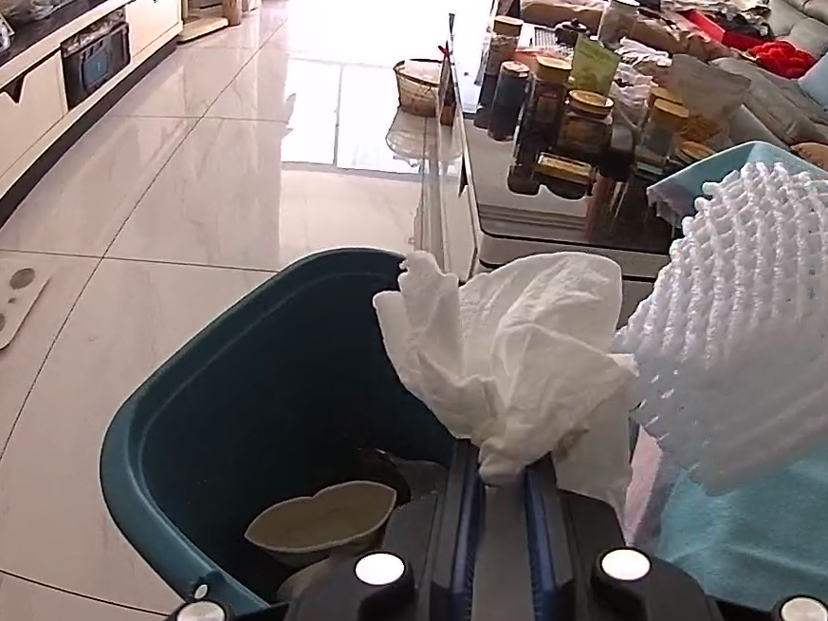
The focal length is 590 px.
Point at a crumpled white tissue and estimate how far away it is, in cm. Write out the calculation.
Position in the image: (511, 348)
Opposite edges: (400, 380), (632, 381)
Size in the image = √((632 - 400)² + (381 - 380)²) = 232 px
Actual size ≈ 4.9 cm
Distance from the camera = focal length · actual size / size in the image = 590 · 4.9 / 232 = 12.5 cm
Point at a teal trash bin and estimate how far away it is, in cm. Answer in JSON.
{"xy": [160, 452], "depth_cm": 20.4}
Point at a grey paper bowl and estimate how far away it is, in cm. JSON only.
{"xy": [322, 523], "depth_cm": 31.8}
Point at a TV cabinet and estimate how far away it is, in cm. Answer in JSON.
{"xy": [18, 110], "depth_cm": 114.9}
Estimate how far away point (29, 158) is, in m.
1.255
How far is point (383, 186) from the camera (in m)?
1.649
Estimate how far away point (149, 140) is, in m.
1.621
